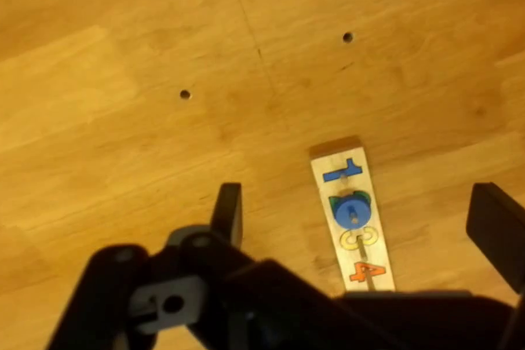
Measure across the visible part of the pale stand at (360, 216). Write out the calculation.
Physical size ≈ 5.5 cm
Opposite edges: (328, 224), (379, 212)
Size in the image = √((379 - 328)² + (224 - 212)²) = 52 px
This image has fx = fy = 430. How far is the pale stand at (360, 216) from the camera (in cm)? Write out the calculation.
Depth = focal length · physical size / size in the image = 430 · 5.5 / 52 = 45.5 cm
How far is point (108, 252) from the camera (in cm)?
10.4
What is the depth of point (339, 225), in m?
0.44
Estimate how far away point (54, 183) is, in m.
0.43
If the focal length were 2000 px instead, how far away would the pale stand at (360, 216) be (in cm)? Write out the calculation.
Depth = focal length · physical size / size in the image = 2000 · 5.5 / 52 = 211.5 cm
